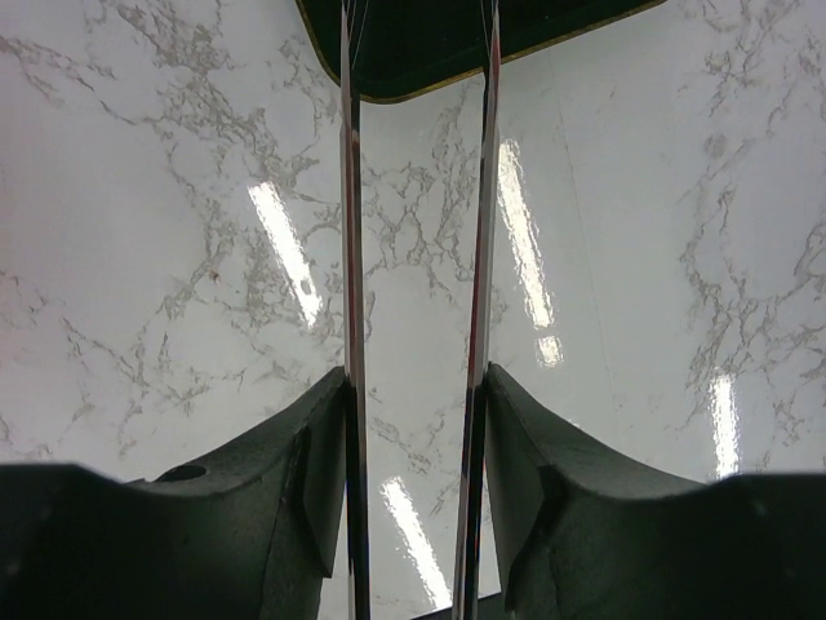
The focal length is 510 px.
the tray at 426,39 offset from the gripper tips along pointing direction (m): 0.171
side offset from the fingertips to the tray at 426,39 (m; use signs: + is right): +0.005
